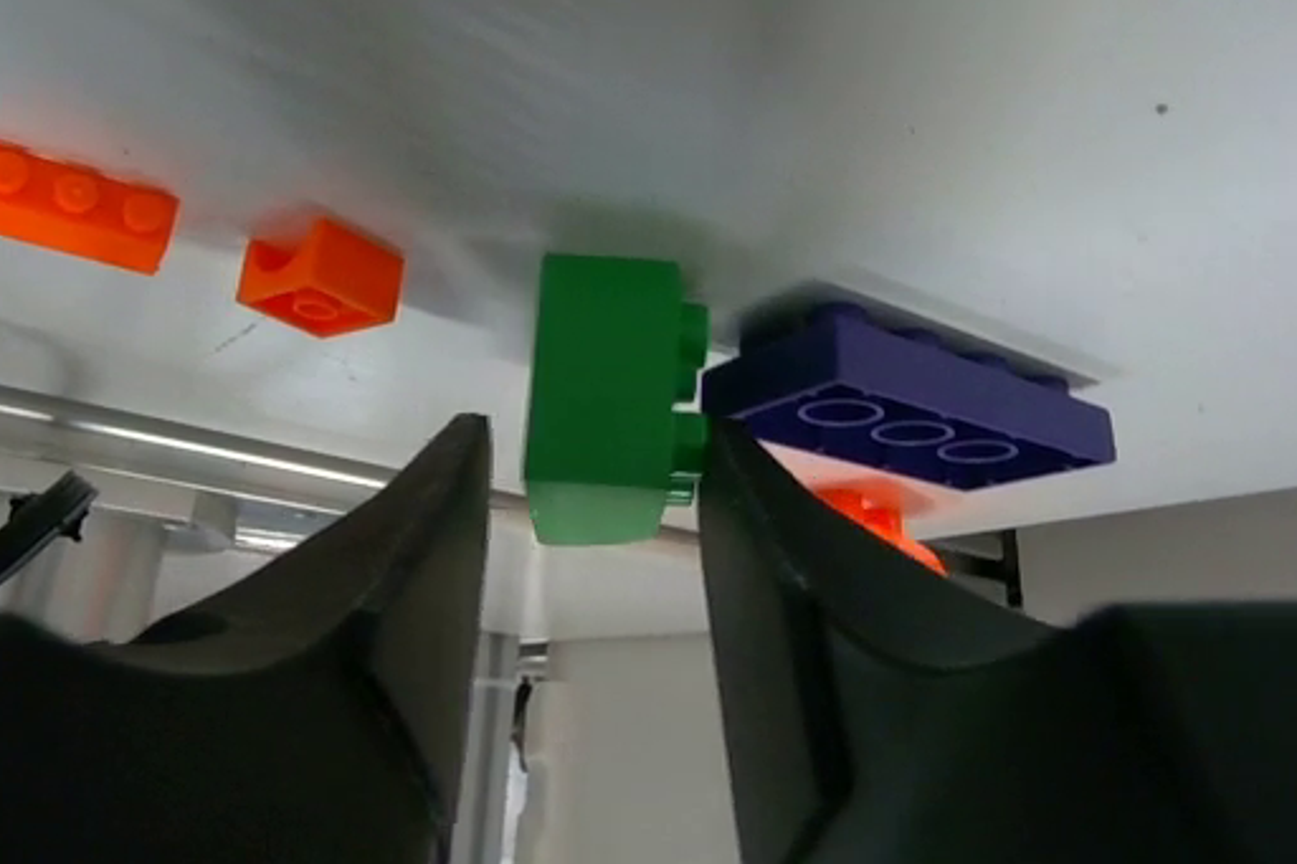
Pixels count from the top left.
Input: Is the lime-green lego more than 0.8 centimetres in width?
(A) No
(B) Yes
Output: (B) Yes
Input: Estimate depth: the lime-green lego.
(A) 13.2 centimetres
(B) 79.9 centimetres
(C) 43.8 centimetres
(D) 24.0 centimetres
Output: (A) 13.2 centimetres
